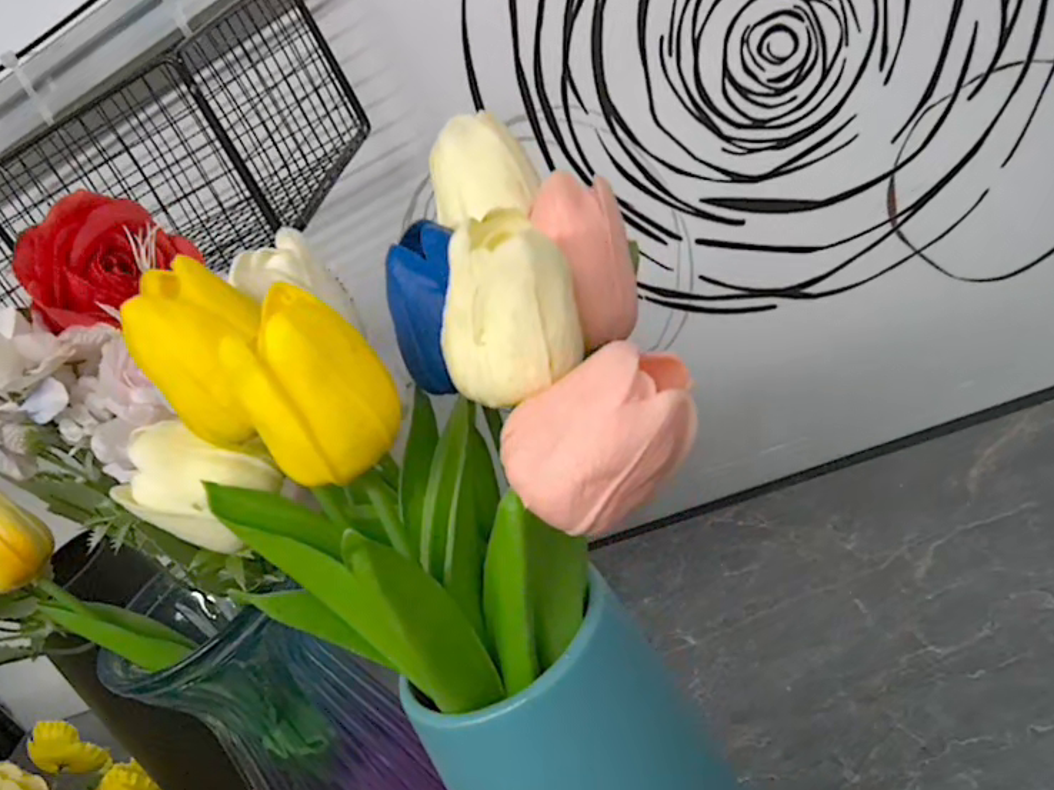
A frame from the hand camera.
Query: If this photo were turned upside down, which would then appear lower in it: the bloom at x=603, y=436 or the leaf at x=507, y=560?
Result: the bloom
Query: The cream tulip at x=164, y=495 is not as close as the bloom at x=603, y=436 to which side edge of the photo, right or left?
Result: right
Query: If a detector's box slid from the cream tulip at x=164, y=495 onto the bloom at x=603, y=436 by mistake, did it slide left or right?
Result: right
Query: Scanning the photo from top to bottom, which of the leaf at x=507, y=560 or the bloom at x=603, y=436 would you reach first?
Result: the bloom
